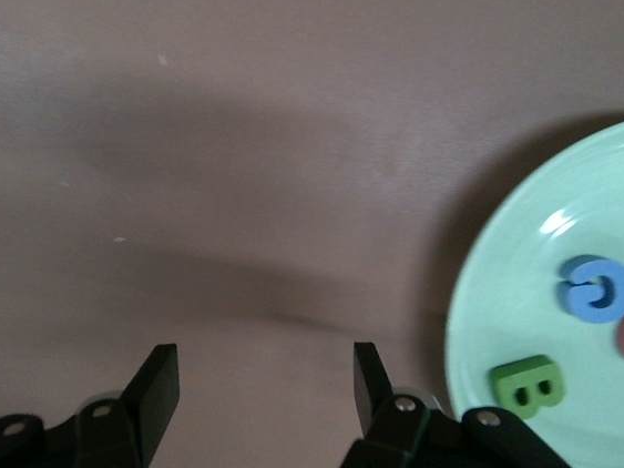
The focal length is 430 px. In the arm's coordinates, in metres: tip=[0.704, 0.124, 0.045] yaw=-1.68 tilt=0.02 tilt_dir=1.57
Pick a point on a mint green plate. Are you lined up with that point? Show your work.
Mint green plate: pixel (580, 206)
Going straight down, the gripper lands at: (271, 316)
Gap right in the picture ≈ 0.140 m
Gap up in the picture ≈ 0.053 m
Picture right, in the arm's axes = (cos(yaw), sin(yaw)) = (cos(-1.68), sin(-1.68)) = (-0.109, -0.994)
Picture up, in the arm's axes = (-sin(yaw), cos(yaw)) = (0.994, -0.109)
Move = gap right * picture right + gap up * picture up = 0.140 * (-0.109, -0.994) + 0.053 * (0.994, -0.109) = (0.037, -0.145) m
Goal = tip + move = (0.704, 0.124) + (0.037, -0.145) = (0.741, -0.021) m
Length of the move = sqrt(0.037^2 + (-0.145)^2) = 0.150 m
Lined up (within 0.02 m)? 0.150 >= 0.02, so no
